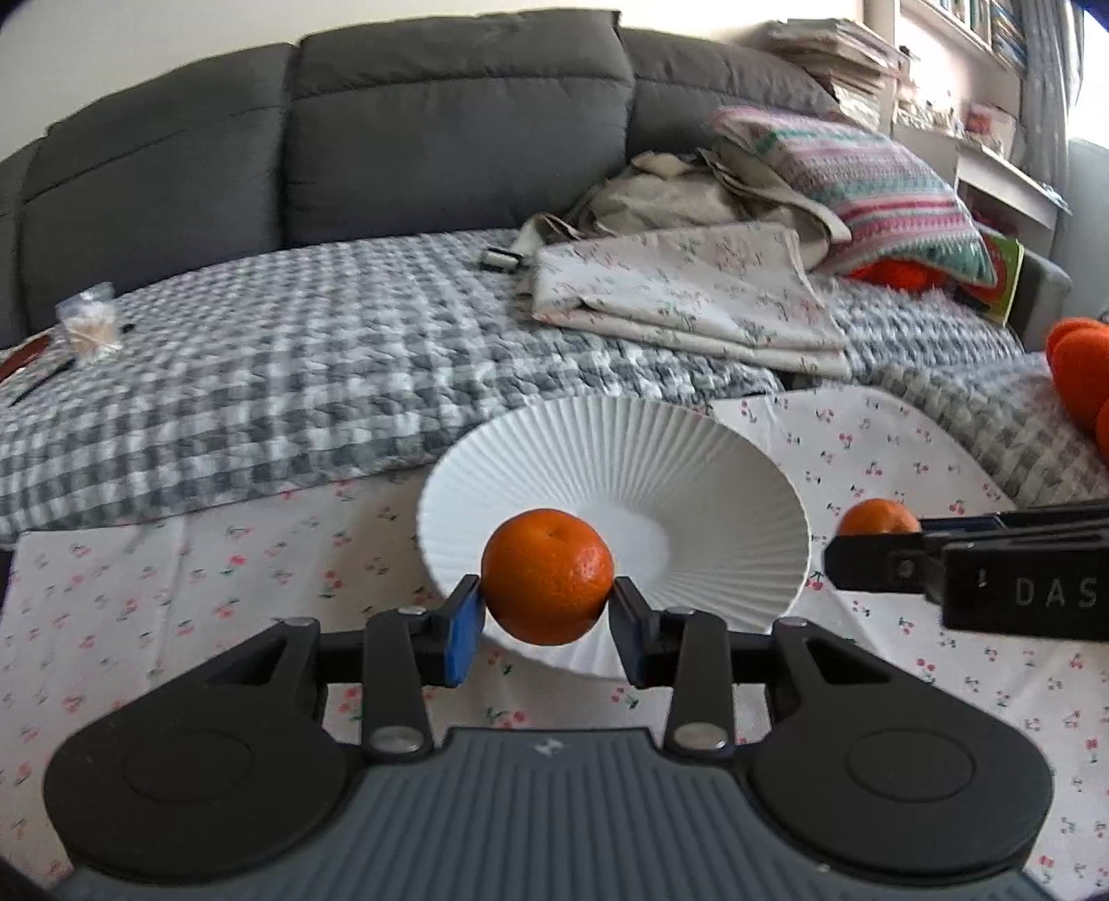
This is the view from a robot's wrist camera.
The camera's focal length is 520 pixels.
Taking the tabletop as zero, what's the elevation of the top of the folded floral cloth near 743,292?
It reaches 0.094 metres.

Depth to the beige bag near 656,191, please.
Somewhere near 0.626 metres.

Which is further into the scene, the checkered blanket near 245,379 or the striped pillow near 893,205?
The more distant is the striped pillow.

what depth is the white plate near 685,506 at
Maybe 0.311 metres.

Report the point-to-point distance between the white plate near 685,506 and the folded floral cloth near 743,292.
Roughly 0.301 metres.

